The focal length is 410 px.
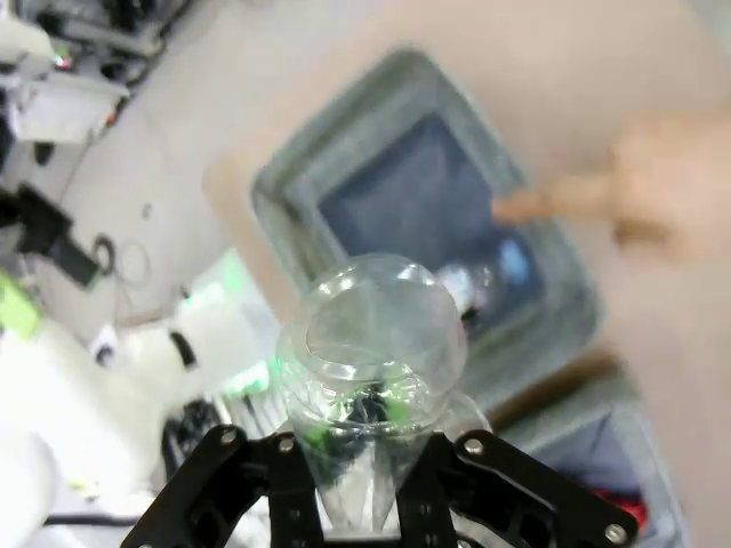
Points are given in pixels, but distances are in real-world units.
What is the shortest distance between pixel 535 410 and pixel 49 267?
298.4 centimetres

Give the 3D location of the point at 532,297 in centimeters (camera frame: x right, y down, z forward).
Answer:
(16.3, 1.4, 38.1)

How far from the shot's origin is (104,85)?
1.65m

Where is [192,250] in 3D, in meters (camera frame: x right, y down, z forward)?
(-0.732, -0.139, 1.693)

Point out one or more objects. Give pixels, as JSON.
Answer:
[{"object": "cup", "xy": [371, 389]}]

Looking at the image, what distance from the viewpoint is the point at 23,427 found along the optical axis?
311 millimetres

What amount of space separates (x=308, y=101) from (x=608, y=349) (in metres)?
0.42

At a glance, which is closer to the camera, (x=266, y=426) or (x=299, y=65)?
(x=266, y=426)

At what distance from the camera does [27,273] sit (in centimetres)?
240.4

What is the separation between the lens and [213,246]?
5.403ft

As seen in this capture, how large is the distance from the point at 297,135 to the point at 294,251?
0.375 ft

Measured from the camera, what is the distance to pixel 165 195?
5.690 feet

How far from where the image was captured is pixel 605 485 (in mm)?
367

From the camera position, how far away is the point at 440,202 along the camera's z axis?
40.2 cm

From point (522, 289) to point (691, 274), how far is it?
18.2cm

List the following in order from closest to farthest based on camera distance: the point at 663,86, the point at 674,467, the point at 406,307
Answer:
the point at 406,307 < the point at 663,86 < the point at 674,467

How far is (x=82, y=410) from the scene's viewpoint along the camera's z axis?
0.34 m

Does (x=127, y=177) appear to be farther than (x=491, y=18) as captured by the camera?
Yes
